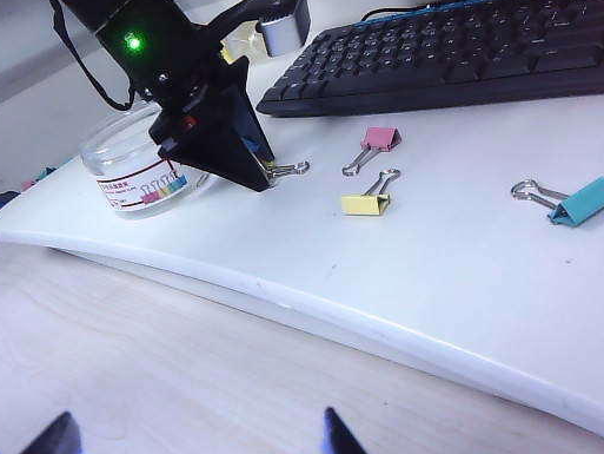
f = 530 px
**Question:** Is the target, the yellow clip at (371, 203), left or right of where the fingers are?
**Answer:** Right.

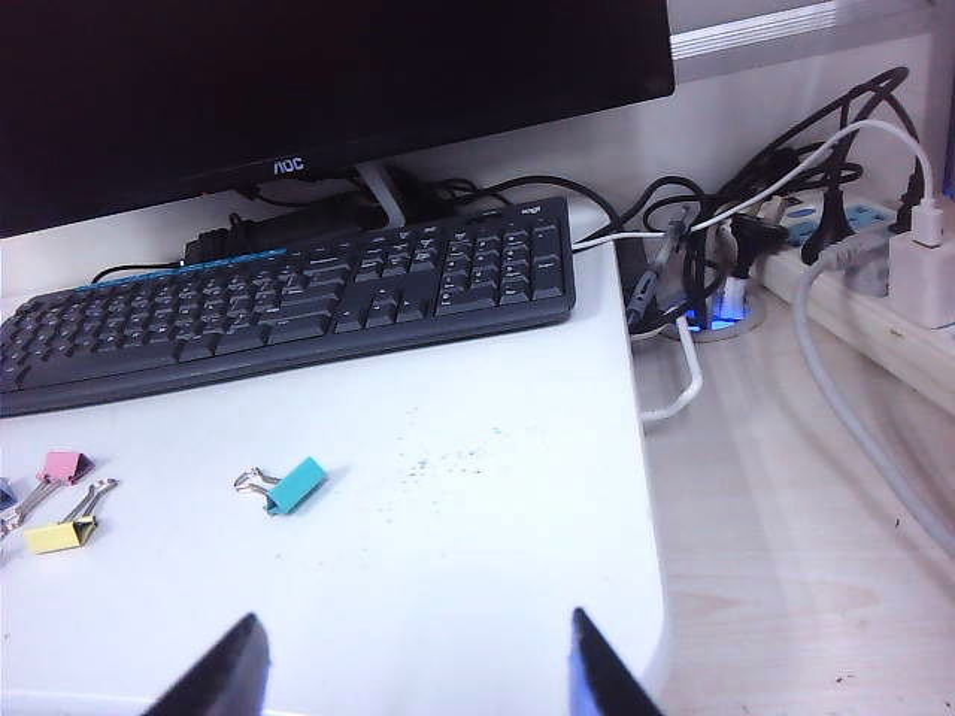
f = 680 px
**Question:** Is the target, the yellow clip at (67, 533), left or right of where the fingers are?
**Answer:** Left.

